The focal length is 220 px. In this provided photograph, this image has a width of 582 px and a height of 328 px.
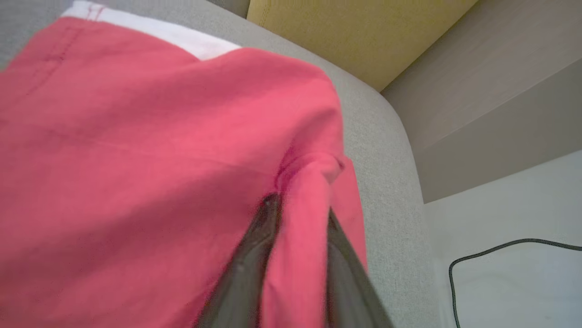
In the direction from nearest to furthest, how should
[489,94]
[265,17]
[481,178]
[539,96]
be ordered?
1. [539,96]
2. [489,94]
3. [265,17]
4. [481,178]

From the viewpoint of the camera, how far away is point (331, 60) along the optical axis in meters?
0.402

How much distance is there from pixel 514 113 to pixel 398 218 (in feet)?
0.755

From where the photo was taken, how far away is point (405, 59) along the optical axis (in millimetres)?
403

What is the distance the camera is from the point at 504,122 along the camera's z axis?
31.2 cm

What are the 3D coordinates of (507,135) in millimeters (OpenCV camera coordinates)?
(335, -72, 336)

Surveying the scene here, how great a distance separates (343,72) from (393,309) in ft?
1.084

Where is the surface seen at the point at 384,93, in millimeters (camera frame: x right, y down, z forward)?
(200, -191, 478)

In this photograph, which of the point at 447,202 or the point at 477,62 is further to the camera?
the point at 447,202

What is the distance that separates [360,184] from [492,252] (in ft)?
1.302

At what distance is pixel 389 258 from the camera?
231 millimetres

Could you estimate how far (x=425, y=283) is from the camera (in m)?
0.244

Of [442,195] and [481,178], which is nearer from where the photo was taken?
[481,178]

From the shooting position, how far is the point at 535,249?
1.223 ft

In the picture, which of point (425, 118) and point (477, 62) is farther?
point (425, 118)

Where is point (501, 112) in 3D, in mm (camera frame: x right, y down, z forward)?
(291, -97, 299)

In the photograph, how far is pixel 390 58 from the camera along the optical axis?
1.314 ft

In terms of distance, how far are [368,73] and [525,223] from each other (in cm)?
40.3

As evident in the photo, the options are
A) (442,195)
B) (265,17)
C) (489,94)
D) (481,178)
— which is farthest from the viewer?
(442,195)

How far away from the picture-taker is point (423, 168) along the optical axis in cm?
43.2

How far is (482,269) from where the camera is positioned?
1.458 feet

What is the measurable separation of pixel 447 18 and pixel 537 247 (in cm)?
41.5

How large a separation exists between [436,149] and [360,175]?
215 mm
